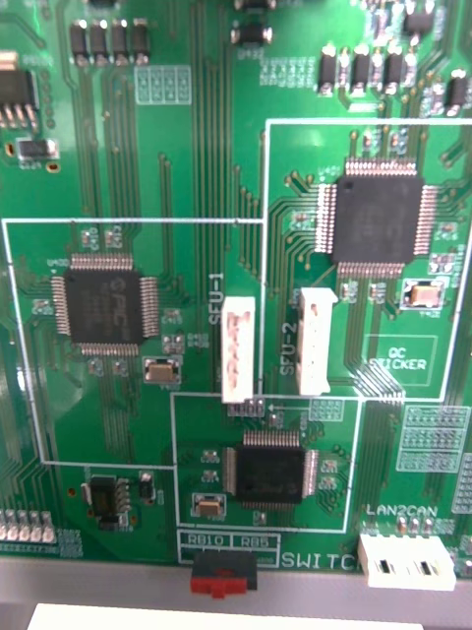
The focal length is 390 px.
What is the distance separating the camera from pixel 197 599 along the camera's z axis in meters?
0.066

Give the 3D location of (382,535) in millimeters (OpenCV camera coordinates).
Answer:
(24, 34, 60)

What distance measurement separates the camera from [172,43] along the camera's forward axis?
42 mm

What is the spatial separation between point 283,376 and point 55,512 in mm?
43

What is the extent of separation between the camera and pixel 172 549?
63 millimetres

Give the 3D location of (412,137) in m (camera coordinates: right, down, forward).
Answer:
(0.020, -0.020, 0.043)

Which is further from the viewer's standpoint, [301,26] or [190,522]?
[190,522]

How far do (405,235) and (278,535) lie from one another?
49 mm

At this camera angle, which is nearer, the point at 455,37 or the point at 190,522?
the point at 455,37

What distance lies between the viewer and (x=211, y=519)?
0.061m

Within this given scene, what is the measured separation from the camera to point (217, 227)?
0.047 m

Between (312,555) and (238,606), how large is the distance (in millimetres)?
17

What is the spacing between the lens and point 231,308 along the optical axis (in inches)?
1.82

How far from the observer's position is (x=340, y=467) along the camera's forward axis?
57 mm

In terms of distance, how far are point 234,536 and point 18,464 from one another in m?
0.036

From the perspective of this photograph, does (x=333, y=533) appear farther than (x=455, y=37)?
Yes

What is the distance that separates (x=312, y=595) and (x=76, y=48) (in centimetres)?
8.6

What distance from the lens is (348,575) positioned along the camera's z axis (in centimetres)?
6.3

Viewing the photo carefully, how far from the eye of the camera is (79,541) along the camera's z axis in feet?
0.208

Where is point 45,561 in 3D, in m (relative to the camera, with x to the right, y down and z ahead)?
(-0.032, 0.042, 0.065)

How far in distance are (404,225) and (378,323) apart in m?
0.012
